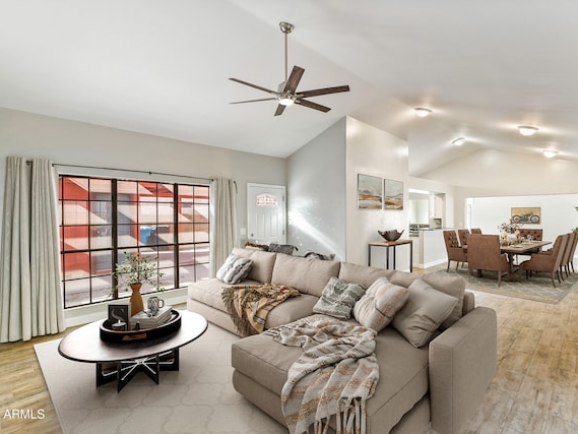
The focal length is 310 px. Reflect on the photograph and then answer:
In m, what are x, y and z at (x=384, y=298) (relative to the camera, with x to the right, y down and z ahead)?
(0.76, 0.65, 2.45)

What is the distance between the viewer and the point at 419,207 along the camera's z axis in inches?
424

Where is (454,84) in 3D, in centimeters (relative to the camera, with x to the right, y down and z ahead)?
(202, -161, 373)

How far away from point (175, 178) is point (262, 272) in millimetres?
2136

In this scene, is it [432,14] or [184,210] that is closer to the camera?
[432,14]

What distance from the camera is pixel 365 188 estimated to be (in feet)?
19.1

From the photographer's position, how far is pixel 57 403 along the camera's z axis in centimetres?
243

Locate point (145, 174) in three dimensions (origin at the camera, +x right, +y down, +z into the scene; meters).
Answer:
(-2.13, -0.64, 4.68)

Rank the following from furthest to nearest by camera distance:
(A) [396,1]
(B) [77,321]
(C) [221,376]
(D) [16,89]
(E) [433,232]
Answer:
(E) [433,232] → (B) [77,321] → (D) [16,89] → (C) [221,376] → (A) [396,1]

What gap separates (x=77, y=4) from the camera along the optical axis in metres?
2.56

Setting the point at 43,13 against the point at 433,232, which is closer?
the point at 43,13

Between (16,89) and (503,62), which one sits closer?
(503,62)

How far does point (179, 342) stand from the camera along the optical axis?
252 centimetres

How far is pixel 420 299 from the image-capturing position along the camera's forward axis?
2.38 metres

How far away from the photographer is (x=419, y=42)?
2829mm

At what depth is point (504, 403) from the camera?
2.28 m

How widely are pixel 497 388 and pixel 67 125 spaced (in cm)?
542

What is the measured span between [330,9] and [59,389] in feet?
12.9

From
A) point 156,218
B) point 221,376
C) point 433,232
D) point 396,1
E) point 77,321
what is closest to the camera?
point 396,1

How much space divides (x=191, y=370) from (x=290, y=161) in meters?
4.56

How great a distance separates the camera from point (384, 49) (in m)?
3.20

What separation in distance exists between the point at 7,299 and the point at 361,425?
4.08 meters

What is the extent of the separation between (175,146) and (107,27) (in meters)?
2.28
